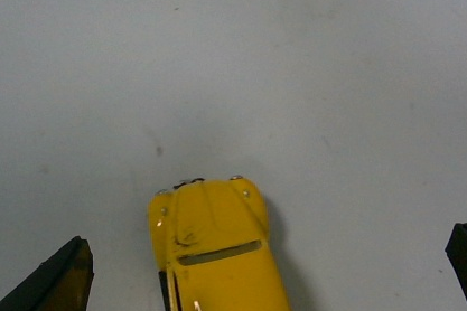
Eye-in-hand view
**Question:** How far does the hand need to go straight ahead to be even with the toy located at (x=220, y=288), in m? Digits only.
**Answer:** 0.030

